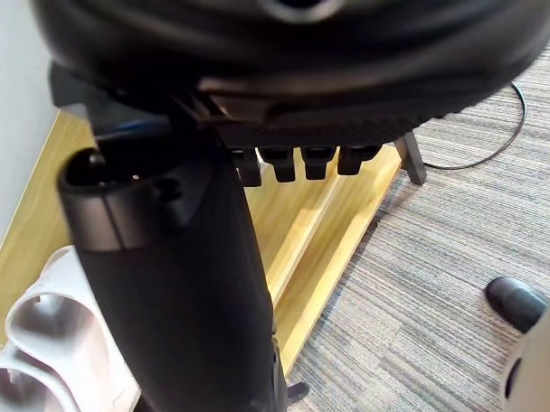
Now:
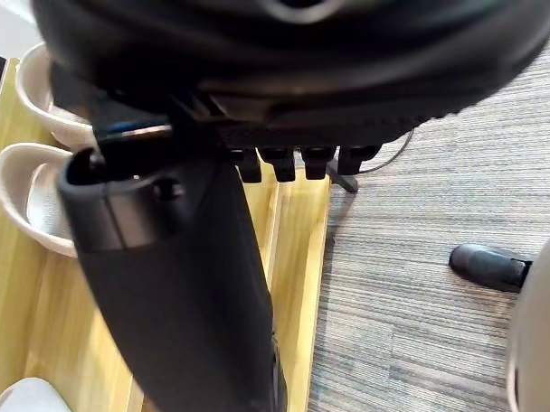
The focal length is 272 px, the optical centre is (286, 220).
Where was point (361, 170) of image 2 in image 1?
[435, 166]
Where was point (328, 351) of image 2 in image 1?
[331, 321]
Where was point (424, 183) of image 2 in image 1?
[497, 202]
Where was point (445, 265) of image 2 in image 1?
[480, 289]
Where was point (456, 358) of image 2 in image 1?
[450, 375]
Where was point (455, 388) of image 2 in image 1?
[436, 400]
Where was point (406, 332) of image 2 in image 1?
[412, 334]
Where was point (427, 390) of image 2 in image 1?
[409, 390]
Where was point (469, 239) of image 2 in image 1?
[516, 274]
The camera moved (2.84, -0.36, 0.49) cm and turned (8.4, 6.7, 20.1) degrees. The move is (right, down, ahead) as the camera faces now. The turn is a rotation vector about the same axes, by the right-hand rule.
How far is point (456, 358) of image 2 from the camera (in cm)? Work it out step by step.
Same point in image 1: (450, 375)
Lens distortion: small
Corrected for the turn = (450, 375) rotated by (-8.4, -6.7, -20.1) degrees = (470, 354)
Parallax in x = 470 − 456 = 14 px
Pixels from centre = 470 − 286 = 184 px
Depth = (focal length × move right − pixels from centre × move ahead) / parallax = (272 × 2.84 − 184 × 0.49) / 14 = (772.48 − 90.16) / 14 = 682.32 / 14 = 48.7 cm
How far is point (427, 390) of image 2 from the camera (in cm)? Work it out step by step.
Same point in image 1: (409, 390)
Lens distortion: small
Corrected for the turn = (409, 390) rotated by (-8.4, -6.7, -20.1) degrees = (441, 386)
Parallax in x = 441 − 427 = 14 px
Pixels from centre = 441 − 286 = 155 px
Depth = (focal length × move right − pixels from centre × move ahead) / parallax = (272 × 2.84 − 155 × 0.49) / 14 = (772.48 − 75.95) / 14 = 696.53 / 14 = 49.8 cm
